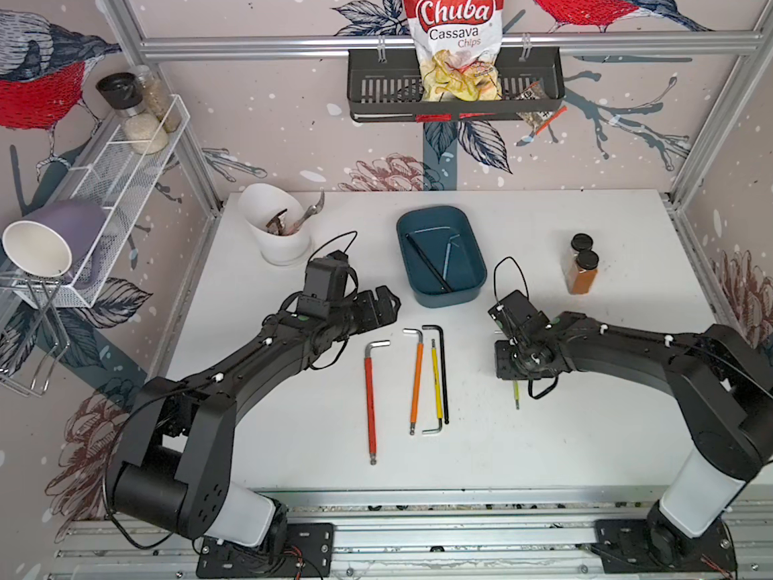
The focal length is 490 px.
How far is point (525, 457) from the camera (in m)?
0.84
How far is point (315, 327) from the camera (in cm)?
66.6
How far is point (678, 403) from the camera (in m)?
0.50
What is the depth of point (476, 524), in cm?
78.2
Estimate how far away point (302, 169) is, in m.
1.23
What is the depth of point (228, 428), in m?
0.46
